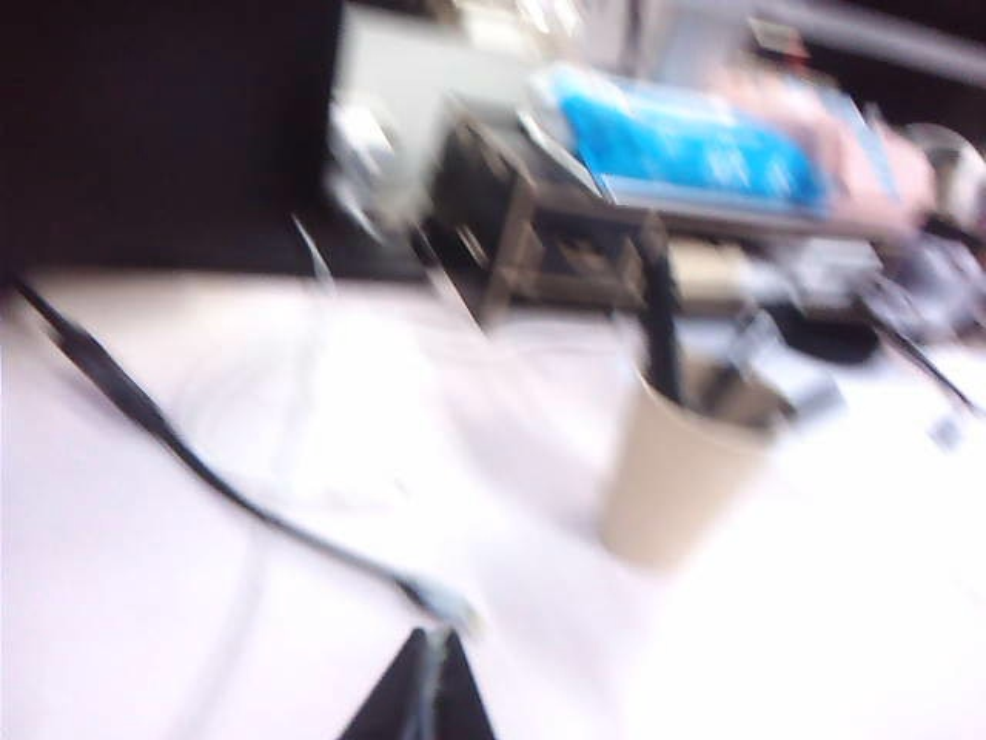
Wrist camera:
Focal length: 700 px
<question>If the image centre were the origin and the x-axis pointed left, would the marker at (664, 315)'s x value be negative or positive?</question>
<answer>Negative</answer>
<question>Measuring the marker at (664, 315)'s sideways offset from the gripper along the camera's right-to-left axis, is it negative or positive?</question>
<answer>Negative</answer>
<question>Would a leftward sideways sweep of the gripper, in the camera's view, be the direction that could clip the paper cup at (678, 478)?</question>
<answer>No</answer>
